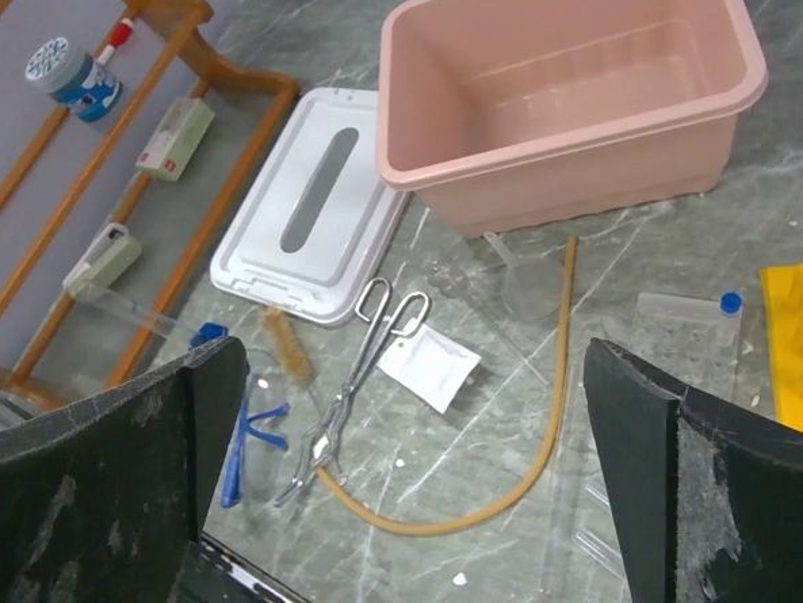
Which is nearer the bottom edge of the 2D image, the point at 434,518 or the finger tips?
The point at 434,518
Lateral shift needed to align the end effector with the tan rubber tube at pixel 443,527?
Right 1.2 cm
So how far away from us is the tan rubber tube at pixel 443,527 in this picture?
47.7 cm
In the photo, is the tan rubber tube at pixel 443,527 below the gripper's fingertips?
Yes
